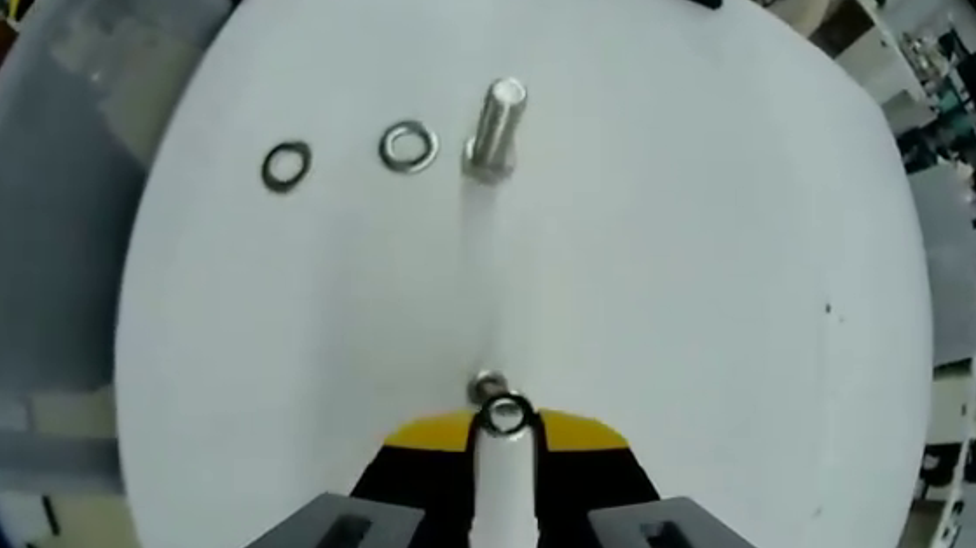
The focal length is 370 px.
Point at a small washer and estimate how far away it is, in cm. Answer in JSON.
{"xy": [409, 128], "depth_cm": 21.4}
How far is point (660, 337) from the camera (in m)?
0.208
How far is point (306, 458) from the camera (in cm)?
15.8
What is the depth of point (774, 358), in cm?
22.1
